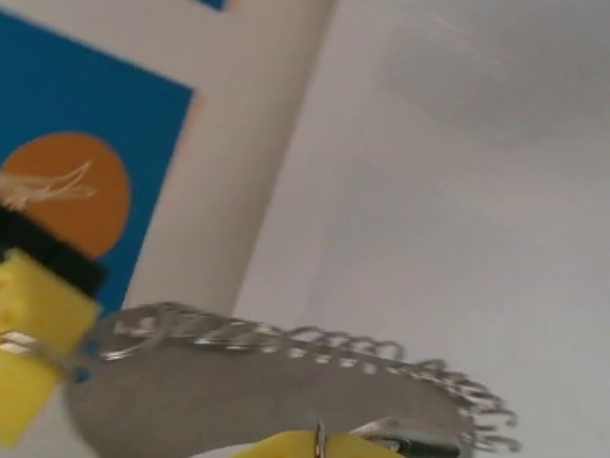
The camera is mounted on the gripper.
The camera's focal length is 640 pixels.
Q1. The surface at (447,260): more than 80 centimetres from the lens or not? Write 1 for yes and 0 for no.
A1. 0

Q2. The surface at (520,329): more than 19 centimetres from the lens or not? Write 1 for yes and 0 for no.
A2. 1

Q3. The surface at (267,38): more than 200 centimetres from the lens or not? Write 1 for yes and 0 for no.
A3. 0

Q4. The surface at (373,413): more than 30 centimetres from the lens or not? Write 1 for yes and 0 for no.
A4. 0

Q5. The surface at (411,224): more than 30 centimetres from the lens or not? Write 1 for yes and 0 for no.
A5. 1

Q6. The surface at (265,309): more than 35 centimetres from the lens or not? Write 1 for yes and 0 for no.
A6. 1

